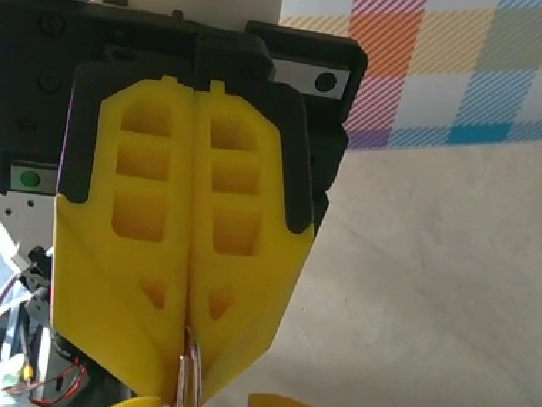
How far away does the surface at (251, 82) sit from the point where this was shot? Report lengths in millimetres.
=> about 131 mm
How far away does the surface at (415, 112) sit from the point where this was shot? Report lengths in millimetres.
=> about 807 mm
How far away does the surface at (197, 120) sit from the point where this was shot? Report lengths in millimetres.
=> about 120 mm
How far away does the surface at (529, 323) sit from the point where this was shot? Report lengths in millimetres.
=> about 589 mm
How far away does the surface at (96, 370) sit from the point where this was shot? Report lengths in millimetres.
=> about 496 mm
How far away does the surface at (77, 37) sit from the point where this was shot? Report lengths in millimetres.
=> about 133 mm
